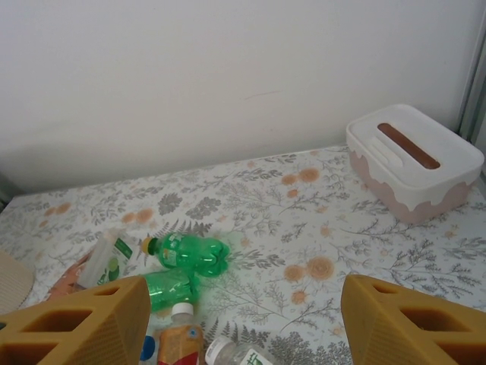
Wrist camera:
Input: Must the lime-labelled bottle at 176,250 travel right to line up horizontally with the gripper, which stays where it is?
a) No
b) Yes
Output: b)
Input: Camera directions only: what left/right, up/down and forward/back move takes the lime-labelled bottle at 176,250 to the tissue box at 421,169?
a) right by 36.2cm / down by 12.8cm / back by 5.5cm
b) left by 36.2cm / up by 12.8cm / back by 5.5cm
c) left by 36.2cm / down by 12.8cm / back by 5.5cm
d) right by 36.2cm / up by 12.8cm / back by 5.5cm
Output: d)
